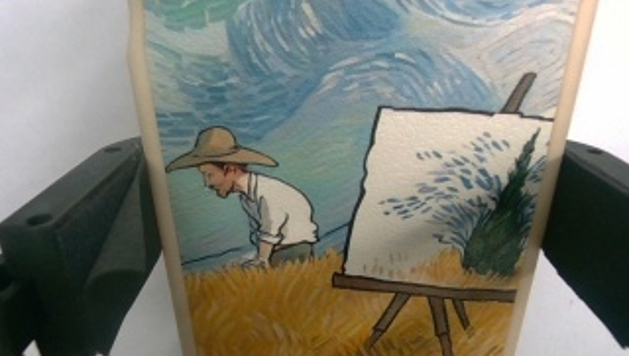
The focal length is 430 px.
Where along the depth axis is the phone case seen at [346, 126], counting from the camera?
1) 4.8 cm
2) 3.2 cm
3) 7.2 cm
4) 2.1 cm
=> 3) 7.2 cm
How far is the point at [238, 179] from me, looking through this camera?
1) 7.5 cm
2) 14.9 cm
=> 1) 7.5 cm
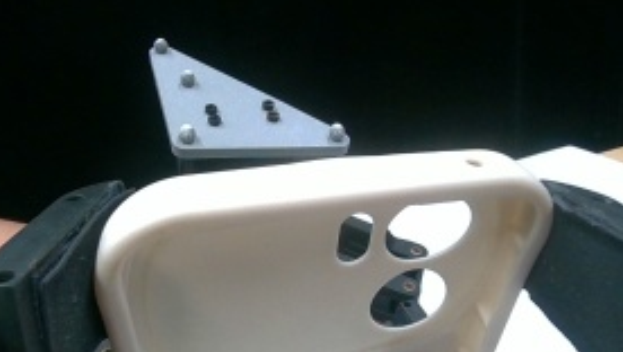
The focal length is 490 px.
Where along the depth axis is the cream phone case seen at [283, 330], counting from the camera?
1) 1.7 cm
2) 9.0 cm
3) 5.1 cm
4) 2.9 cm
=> 2) 9.0 cm
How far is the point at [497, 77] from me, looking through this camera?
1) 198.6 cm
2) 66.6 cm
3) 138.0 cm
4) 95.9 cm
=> 3) 138.0 cm
